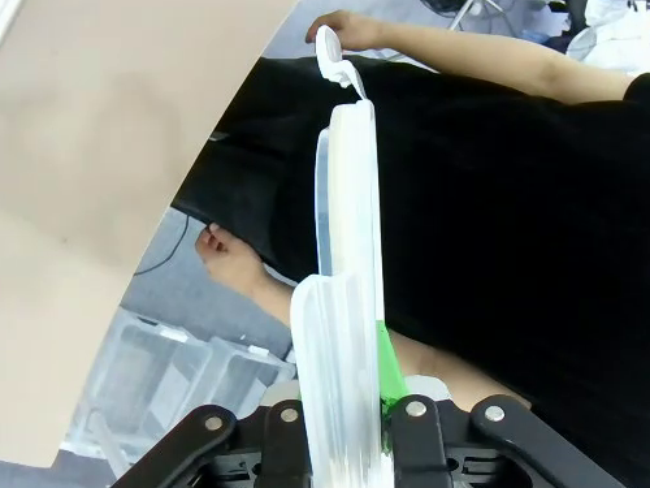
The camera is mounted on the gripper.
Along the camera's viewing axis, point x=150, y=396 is 162 cm out.
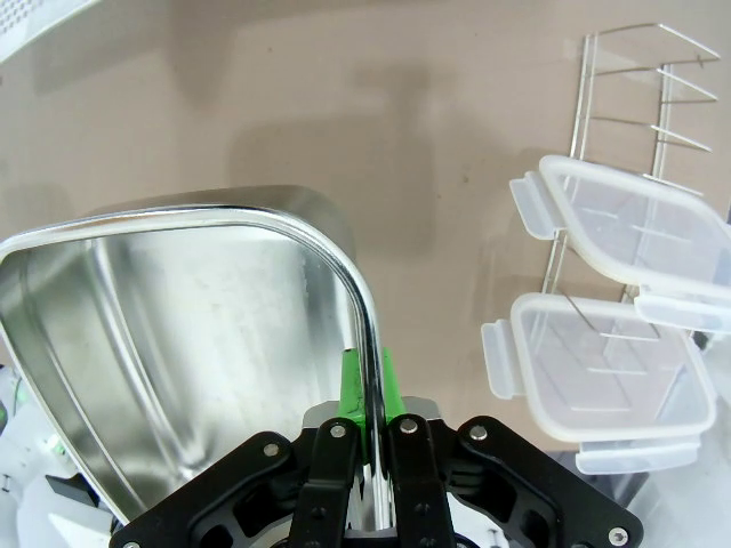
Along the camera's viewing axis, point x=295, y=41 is 29 cm out.
